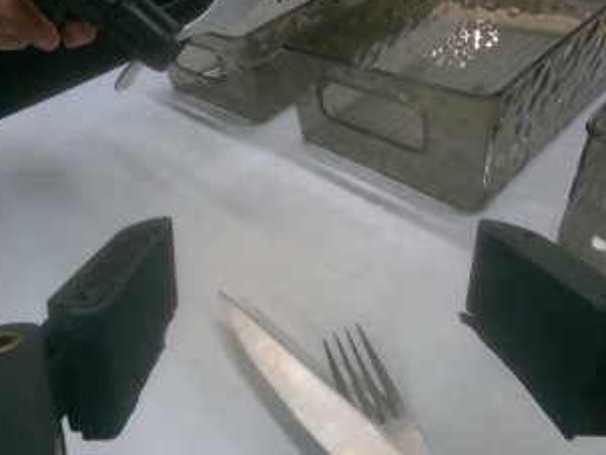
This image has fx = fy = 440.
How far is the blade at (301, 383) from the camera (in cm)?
17.8
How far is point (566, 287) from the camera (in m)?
0.07
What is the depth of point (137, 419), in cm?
19.9
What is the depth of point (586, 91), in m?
0.29
